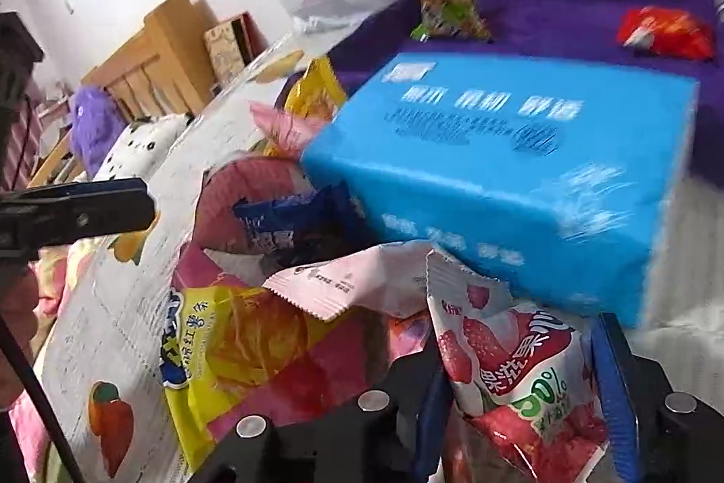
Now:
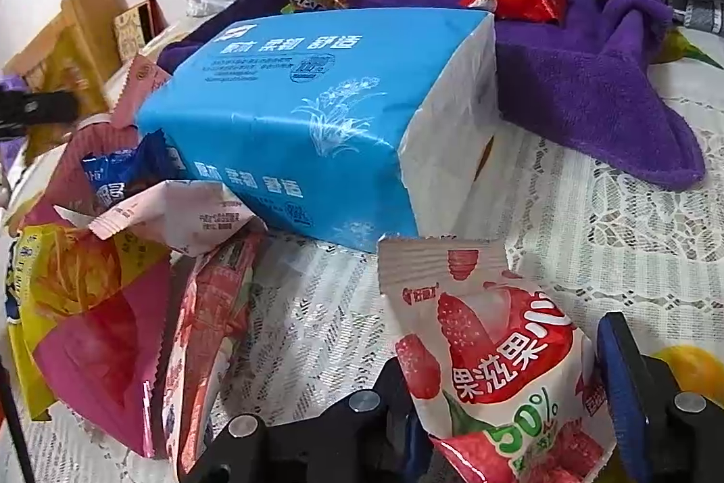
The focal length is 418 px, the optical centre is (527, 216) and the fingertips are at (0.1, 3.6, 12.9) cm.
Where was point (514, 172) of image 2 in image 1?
[708, 226]
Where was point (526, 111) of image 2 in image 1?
[714, 166]
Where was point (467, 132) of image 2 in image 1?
[677, 199]
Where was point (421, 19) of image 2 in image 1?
[632, 89]
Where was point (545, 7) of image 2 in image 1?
[700, 45]
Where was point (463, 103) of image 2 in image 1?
[680, 175]
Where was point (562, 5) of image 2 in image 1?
[712, 41]
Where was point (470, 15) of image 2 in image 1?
[676, 84]
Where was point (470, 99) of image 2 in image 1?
[682, 168]
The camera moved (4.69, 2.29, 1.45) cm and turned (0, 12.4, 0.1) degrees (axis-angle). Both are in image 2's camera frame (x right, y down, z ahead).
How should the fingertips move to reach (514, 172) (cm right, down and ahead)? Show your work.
Match in image 1: (708, 226)
Lens distortion: too large to triangulate
Estimated depth ≈ 17.2 cm
Right of the camera = (x − centre x) × depth ÷ focal length = (514 − 527) × 17.2 ÷ 418 = -0.5 cm
Down from the camera = (y − centre y) × depth ÷ focal length = (172 − 216) × 17.2 ÷ 418 = -1.8 cm
From the fingertips = (right, down, depth) − fingertips = (-0.5, -1.8, 17.2) − (0.1, 3.6, 12.9) = (-0.6, -5.4, 4.3) cm
Between the fingers? no
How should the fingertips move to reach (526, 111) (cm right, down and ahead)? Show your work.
Match in image 1: (714, 166)
Lens distortion: too large to triangulate
Estimated depth ≈ 18.3 cm
Right of the camera = (x − centre x) × depth ÷ focal length = (526 − 527) × 18.3 ÷ 418 = 0.0 cm
Down from the camera = (y − centre y) × depth ÷ focal length = (111 − 216) × 18.3 ÷ 418 = -4.6 cm
From the fingertips = (right, down, depth) − fingertips = (0.0, -4.6, 18.3) − (0.1, 3.6, 12.9) = (-0.1, -8.2, 5.4) cm
Between the fingers? no
